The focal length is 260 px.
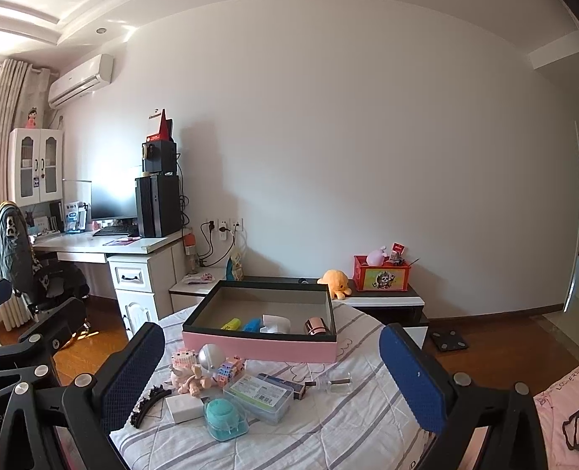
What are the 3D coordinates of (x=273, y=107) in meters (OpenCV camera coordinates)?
(-0.088, -0.827, 1.518)

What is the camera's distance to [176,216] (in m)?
1.527

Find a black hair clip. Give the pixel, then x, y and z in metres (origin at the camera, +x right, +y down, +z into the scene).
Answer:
[148,403], at (-0.198, 0.239, 0.268)

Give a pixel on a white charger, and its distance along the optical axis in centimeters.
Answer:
(185, 408), 26.4 centimeters

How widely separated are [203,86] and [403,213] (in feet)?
5.262

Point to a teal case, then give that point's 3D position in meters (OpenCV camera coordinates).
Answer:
(225, 418), at (-0.076, 0.225, 0.252)

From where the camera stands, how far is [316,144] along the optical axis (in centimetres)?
154.2

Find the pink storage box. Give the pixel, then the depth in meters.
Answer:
(260, 344), 0.409 meters

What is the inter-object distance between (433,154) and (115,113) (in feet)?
7.877

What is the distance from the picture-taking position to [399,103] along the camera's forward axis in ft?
4.775

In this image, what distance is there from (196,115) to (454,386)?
1.851m

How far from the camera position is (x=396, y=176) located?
1538 mm

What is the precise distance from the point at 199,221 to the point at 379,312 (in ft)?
4.168

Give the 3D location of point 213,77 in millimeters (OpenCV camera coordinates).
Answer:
(-500, -1106, 1497)

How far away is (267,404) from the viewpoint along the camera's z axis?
27.9 cm

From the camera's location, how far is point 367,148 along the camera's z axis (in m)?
1.524

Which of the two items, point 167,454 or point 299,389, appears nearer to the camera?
point 167,454

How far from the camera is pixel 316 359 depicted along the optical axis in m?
0.408

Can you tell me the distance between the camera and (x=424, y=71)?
1.387 m

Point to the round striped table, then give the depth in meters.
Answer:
(317, 447), 0.232 meters

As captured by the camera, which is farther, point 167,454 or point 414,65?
point 414,65

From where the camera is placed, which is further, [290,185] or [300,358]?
[290,185]
